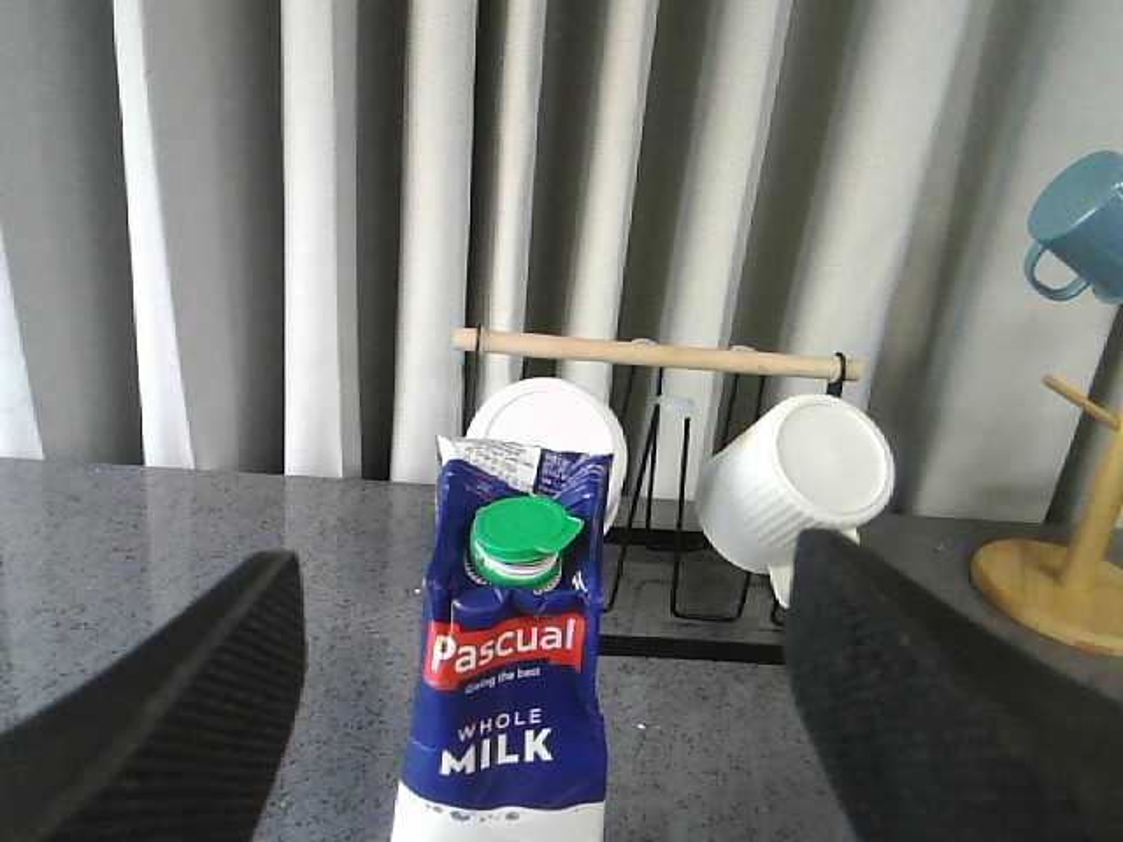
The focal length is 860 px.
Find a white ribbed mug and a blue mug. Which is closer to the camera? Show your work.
White ribbed mug: at (809, 465), depth ≈ 45.7 cm
Blue mug: at (1078, 211), depth ≈ 52.2 cm
Comparison: 45.7 < 52.2
Answer: white ribbed mug
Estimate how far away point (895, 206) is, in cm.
61.9
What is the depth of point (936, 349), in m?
0.711
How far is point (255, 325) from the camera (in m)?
0.666
